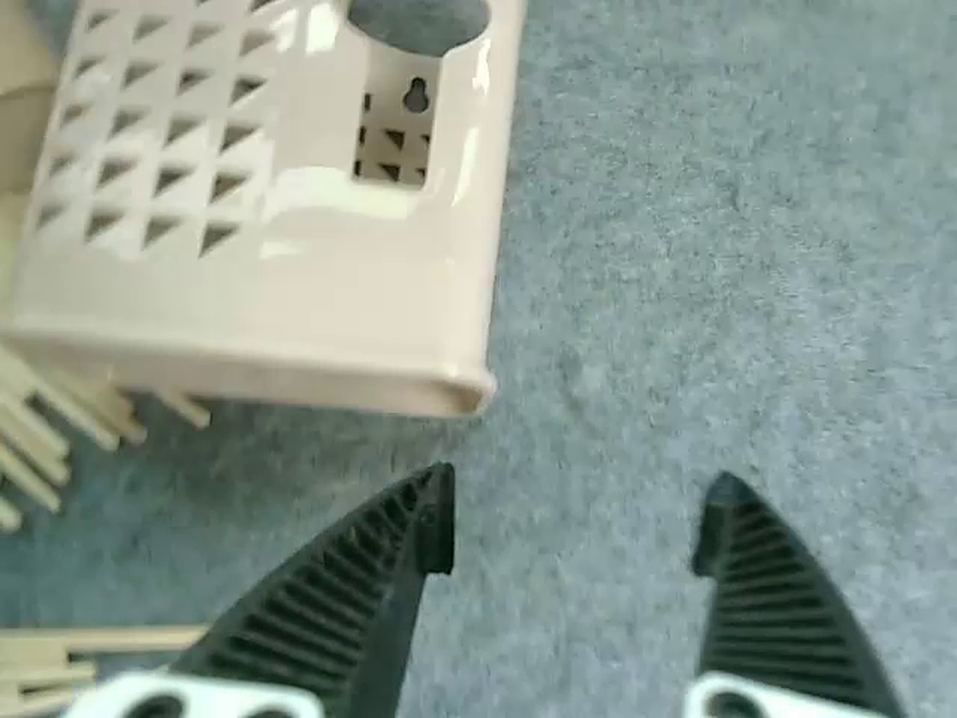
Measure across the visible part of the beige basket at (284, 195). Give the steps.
Actual size ≈ 13.5 cm
Opposite edges: (36, 172), (501, 211)
Size in the image = sqrt((501 - 36)^2 + (211 - 172)^2) = 467 px
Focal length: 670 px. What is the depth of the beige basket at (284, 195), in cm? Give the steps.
Distance from the camera = focal length * actual size / size in the image = 670 * 13.5 / 467 = 19.4 cm
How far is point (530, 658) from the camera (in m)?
0.234
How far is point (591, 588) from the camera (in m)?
0.240
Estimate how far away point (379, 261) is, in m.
0.194
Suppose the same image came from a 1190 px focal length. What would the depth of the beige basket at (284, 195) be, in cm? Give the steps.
Distance from the camera = focal length * actual size / size in the image = 1190 * 13.5 / 467 = 34.4 cm
